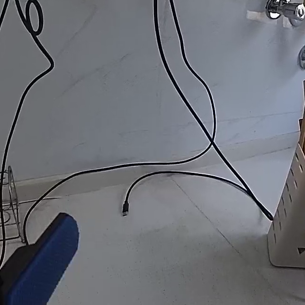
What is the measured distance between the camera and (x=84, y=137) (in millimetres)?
483

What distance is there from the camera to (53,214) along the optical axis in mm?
460

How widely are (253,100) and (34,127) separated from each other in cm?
44.2

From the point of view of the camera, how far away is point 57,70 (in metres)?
0.412

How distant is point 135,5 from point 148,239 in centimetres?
35.5

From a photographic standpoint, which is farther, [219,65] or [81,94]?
[219,65]

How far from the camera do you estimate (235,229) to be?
17.56 inches

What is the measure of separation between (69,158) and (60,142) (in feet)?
0.113

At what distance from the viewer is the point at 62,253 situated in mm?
100

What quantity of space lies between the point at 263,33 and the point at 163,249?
1.466 feet

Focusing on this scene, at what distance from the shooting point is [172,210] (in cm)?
48.7

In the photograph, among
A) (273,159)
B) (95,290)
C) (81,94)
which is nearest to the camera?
(95,290)

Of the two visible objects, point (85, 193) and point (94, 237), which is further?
point (85, 193)

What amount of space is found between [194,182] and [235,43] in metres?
0.280

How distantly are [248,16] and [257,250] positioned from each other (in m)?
0.419

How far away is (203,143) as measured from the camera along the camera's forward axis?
595mm

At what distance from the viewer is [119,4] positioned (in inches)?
15.61

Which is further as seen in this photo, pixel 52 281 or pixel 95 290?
pixel 95 290

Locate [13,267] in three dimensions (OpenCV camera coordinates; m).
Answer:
(-0.044, 0.035, 0.078)

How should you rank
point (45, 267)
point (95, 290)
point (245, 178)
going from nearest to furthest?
point (45, 267) → point (95, 290) → point (245, 178)

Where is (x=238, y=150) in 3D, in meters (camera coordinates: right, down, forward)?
(0.194, -0.003, 0.640)

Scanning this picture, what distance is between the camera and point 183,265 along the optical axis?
379mm

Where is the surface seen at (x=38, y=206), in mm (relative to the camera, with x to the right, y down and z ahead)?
(-200, 94, 472)
